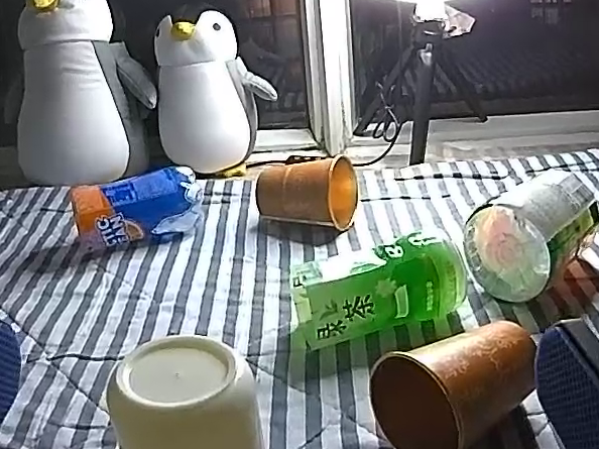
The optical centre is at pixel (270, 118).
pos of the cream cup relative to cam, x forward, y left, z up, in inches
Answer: (10.1, 1.5, -5.3)
